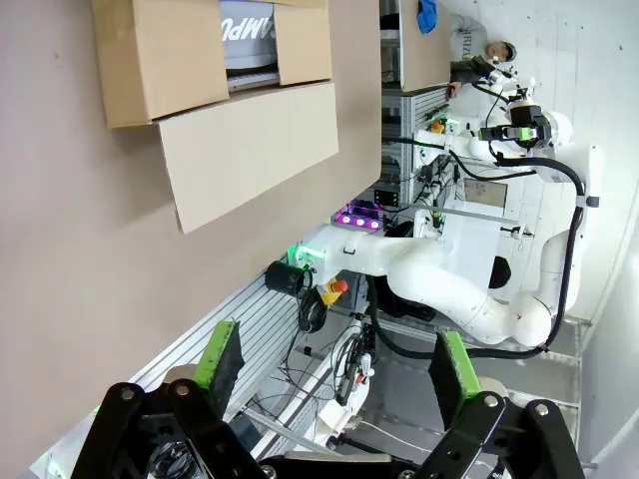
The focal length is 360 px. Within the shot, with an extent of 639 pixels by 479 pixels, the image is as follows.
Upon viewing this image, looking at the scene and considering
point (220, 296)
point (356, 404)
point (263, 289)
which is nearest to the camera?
point (220, 296)

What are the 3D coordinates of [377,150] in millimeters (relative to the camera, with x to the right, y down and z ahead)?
(173, -280, 1039)

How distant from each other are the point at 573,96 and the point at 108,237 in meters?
3.240

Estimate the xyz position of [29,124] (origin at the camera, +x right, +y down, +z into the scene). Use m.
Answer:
(-0.298, -0.124, 0.271)

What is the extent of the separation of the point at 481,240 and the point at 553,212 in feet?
5.580

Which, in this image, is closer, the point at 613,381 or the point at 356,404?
the point at 356,404

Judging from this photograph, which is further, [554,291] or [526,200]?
[526,200]

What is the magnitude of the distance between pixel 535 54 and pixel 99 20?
3.124 metres

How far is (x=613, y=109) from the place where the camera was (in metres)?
2.111

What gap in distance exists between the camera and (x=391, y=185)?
1937 mm

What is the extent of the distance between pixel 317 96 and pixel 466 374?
50.1cm

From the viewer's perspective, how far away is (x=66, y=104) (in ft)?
0.995

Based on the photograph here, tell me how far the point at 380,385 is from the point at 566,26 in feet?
11.614

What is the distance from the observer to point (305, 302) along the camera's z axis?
1103 millimetres

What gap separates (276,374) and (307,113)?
32.58 inches

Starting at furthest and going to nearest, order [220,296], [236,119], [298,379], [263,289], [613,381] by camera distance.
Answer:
[613,381] → [298,379] → [263,289] → [220,296] → [236,119]

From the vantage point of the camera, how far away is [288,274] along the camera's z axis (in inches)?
36.43

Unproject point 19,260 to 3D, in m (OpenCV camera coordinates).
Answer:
(-0.320, 0.017, 0.291)

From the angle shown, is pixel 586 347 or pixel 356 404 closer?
pixel 356 404

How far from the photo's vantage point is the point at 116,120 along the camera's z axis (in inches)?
13.26

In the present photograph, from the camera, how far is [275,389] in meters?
1.073

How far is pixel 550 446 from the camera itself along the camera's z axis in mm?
72

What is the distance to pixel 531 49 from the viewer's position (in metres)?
2.291
